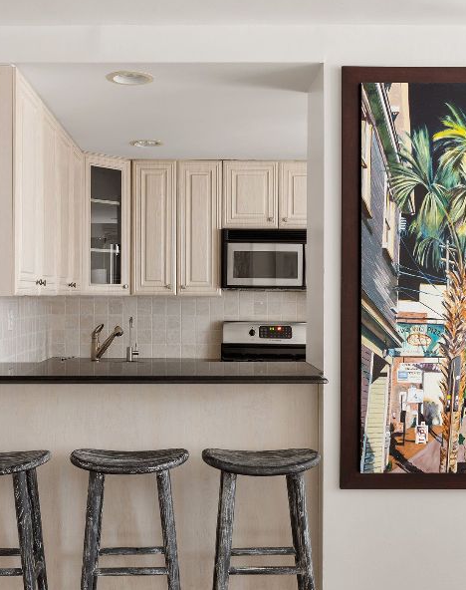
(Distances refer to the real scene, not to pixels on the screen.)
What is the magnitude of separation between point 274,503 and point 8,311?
1.93 m

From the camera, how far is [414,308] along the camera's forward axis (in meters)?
2.82

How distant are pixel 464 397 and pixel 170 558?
1289 millimetres

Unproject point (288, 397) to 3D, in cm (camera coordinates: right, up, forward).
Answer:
(22, -41, 290)

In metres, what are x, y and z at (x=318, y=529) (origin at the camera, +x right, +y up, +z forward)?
(0.34, -0.95, 2.88)

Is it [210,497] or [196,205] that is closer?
[210,497]

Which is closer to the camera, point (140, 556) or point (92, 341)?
point (140, 556)

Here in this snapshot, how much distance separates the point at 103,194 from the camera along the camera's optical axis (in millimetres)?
4597

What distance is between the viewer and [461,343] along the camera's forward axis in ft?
9.29

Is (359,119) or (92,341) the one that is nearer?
(359,119)

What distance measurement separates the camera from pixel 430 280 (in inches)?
111

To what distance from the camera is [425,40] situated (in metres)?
2.86

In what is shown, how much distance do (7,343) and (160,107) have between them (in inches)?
60.7

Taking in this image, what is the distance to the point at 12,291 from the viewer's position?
2.83 m

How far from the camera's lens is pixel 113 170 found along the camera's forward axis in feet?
15.3

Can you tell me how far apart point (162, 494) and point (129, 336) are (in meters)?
2.69

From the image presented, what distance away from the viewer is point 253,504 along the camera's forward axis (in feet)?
9.43

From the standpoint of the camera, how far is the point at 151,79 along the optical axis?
9.95 feet

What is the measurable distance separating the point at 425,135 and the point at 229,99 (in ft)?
3.21

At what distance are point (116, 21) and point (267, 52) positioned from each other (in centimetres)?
60

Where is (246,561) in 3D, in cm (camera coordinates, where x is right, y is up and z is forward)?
(5, -108, 289)
